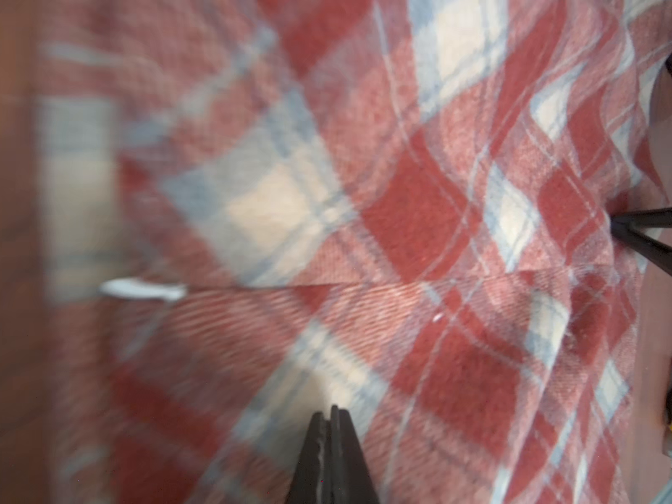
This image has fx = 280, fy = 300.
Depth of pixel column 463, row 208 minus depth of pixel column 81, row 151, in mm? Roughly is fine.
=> 59
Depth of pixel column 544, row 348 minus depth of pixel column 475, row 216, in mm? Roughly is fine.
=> 26
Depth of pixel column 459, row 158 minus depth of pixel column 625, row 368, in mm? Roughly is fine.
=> -98
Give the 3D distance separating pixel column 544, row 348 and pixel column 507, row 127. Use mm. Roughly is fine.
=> 108
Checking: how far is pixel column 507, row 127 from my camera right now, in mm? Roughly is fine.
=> 131
